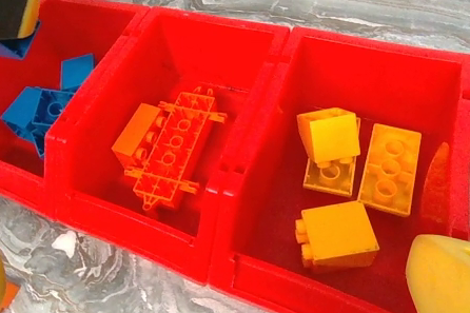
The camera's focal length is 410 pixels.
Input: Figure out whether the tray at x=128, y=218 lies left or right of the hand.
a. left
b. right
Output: a
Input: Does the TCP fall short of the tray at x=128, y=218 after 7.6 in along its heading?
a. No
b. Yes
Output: a
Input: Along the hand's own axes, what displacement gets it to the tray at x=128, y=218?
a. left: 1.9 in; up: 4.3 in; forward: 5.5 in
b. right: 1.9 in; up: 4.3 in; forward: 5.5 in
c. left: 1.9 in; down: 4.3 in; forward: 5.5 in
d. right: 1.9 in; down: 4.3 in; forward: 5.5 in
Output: c
